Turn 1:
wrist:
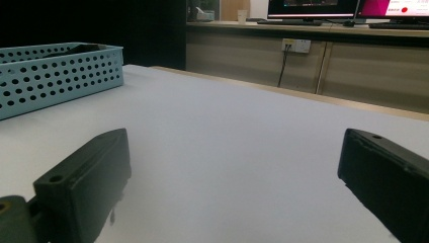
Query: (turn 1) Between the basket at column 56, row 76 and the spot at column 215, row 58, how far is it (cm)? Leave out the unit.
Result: 144.3
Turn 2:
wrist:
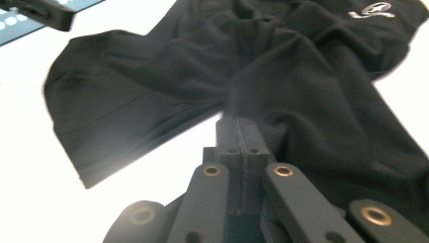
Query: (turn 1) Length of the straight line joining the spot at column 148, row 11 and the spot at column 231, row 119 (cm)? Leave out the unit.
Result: 95.9
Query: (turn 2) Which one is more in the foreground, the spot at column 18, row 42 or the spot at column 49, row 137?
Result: spot at column 49, row 137
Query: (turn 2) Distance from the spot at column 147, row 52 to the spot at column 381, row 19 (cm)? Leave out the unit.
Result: 26.7
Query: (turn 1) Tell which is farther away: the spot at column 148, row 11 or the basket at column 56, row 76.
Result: spot at column 148, row 11
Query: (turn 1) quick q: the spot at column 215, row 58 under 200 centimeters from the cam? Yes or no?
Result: Yes
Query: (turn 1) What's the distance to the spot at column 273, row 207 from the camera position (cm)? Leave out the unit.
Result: 19.4
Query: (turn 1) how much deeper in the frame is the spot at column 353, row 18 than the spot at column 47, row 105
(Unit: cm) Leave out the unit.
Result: 109.6
